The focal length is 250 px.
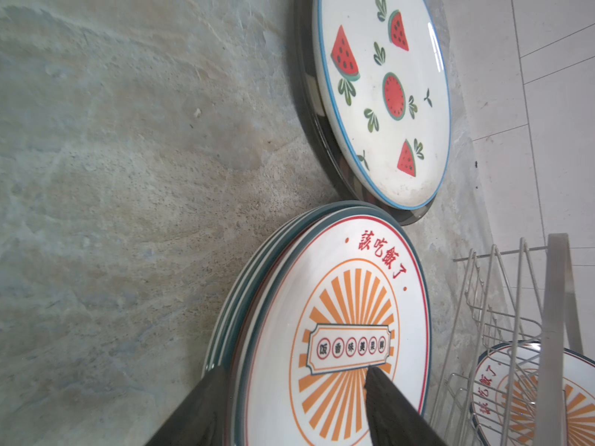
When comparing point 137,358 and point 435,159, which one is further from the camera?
point 435,159

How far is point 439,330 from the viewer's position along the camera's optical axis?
0.32 meters

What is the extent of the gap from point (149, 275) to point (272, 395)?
0.259 feet

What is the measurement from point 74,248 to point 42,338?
33mm

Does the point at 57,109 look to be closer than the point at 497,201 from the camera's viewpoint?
Yes

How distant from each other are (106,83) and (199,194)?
0.192 feet

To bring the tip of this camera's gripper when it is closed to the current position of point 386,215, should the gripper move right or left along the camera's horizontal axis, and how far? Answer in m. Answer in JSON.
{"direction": "right", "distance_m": 0.064}

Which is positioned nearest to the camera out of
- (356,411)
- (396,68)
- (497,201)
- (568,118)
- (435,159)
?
(356,411)

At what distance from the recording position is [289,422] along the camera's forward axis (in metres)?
0.12

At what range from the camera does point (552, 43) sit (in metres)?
0.38

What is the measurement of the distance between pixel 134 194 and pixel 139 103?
1.62 inches

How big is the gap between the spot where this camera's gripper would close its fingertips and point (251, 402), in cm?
2.7

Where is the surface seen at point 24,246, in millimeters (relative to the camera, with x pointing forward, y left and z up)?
(91, 102, -8)

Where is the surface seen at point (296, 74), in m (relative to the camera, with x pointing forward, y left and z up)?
(0.187, 0.001, 0.100)

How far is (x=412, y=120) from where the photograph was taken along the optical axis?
0.26m

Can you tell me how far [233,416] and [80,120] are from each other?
131mm

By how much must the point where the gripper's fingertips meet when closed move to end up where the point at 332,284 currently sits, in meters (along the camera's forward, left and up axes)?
(0.060, -0.023, 0.021)

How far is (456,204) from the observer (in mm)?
385

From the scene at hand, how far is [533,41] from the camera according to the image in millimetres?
388

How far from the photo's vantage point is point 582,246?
0.46 metres

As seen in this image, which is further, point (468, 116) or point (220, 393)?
point (468, 116)

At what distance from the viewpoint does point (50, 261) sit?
9.5 cm

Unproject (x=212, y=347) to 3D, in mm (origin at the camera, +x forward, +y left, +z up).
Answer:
(106, 37, -51)

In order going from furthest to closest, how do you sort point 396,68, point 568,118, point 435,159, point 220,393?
point 568,118, point 435,159, point 396,68, point 220,393

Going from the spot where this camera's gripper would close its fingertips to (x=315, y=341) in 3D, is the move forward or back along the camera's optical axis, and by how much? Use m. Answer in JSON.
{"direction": "forward", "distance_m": 0.049}

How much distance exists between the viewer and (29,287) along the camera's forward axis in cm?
9.1

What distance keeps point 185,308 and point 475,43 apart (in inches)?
21.98
